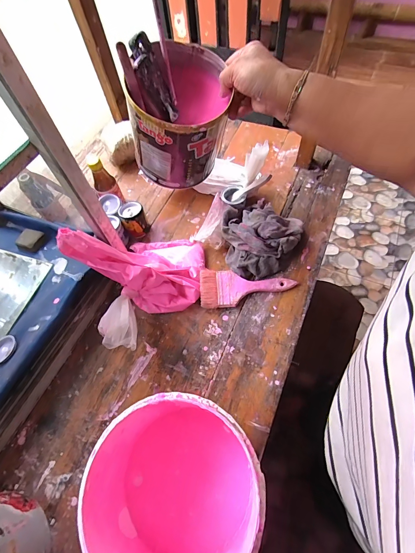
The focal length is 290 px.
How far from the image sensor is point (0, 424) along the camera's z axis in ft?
1.508

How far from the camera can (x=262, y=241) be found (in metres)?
0.557

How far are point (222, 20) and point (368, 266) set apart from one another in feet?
4.478

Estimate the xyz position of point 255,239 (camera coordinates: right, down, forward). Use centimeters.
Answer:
(9.2, -7.2, 55.3)

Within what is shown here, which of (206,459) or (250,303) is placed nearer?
(206,459)

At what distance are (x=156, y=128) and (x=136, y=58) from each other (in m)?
0.093

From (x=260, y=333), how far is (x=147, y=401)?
0.269 metres

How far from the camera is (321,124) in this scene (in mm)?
361

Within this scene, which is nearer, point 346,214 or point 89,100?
point 89,100

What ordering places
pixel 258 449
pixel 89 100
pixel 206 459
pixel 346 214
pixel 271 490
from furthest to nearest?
pixel 346 214
pixel 89 100
pixel 271 490
pixel 258 449
pixel 206 459

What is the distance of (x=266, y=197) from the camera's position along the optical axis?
2.239 ft

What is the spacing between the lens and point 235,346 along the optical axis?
522mm

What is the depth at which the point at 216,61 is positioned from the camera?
0.409m

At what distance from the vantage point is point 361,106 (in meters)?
0.331

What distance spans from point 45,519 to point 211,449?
27.7 centimetres

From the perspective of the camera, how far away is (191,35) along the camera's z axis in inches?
57.70

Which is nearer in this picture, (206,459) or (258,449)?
(206,459)

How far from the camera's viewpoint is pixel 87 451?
461 mm

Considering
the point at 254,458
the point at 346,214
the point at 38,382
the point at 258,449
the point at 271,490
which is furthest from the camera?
the point at 346,214

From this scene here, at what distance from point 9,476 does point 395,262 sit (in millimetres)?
1489

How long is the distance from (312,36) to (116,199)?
1.746 metres

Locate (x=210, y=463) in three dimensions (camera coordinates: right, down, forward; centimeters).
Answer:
(0.4, 25.1, 38.6)

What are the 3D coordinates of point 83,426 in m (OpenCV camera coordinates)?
(-0.207, 0.250, 0.479)
